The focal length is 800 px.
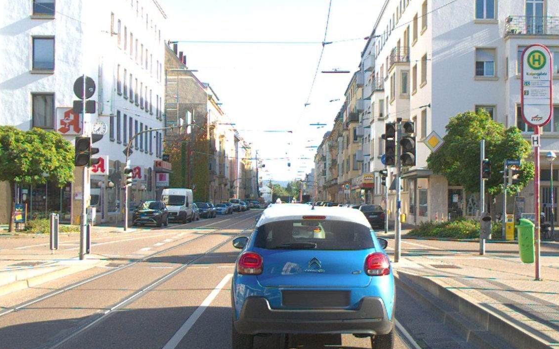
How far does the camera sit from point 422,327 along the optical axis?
9805mm

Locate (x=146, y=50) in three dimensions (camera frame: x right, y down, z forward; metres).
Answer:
(-10.89, -9.67, 66.54)

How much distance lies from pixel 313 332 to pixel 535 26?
43157mm

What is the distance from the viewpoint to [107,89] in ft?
164

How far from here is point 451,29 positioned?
46756 mm

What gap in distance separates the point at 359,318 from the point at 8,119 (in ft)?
141

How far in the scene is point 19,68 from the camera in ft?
154

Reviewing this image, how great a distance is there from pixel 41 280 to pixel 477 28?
36957 mm

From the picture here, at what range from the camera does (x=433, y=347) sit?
855cm

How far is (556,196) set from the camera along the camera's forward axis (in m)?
46.8

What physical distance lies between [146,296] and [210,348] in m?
4.84

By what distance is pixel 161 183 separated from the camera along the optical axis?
69.7 m

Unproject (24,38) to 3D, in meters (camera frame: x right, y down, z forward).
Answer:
(-14.66, -7.45, 47.12)

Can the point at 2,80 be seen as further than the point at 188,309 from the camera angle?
Yes

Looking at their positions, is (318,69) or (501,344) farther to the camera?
(318,69)

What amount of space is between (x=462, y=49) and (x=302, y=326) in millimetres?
41356

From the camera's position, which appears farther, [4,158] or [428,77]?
[428,77]

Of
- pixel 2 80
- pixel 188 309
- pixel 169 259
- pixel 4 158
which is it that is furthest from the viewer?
pixel 2 80

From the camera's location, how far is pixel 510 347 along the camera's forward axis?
25.5 ft

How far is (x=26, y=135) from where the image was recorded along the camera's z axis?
38403mm

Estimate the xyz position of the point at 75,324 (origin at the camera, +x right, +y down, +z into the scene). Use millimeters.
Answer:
(-2532, 1776, 10025)

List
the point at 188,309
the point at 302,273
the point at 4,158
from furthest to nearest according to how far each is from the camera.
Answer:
the point at 4,158 → the point at 188,309 → the point at 302,273

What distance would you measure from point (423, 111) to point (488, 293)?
40526 millimetres
